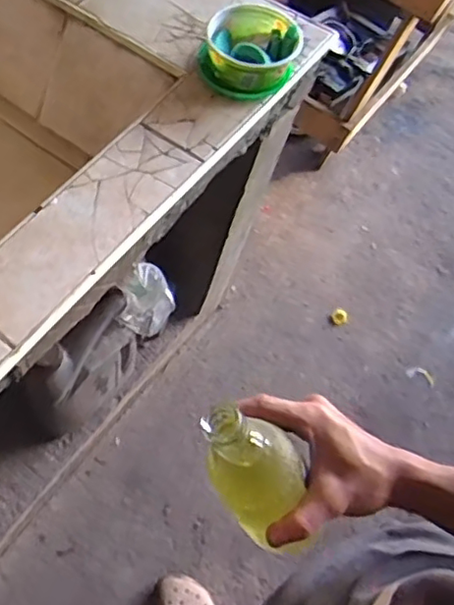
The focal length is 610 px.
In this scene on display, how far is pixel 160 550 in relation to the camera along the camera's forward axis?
1330 millimetres

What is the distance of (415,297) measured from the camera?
6.045ft

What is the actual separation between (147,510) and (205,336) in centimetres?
43.9

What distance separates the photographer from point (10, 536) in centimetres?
124.2

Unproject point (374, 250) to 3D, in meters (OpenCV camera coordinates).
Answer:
(0.409, -0.167, 1.883)

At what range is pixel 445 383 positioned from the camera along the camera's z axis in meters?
1.753

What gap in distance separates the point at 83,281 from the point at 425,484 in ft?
1.089

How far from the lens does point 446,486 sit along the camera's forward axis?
0.472 meters

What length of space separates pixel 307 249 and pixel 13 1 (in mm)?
1152

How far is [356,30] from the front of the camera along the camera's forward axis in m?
2.114

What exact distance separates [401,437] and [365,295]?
1.263ft

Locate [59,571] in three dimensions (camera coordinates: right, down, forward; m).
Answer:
(-0.351, 0.537, 1.258)

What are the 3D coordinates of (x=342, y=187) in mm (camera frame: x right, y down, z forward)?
(344, -379, 1989)

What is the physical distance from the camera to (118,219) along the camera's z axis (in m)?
0.633

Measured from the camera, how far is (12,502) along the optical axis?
119.5 cm

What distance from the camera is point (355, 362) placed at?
1.717 meters
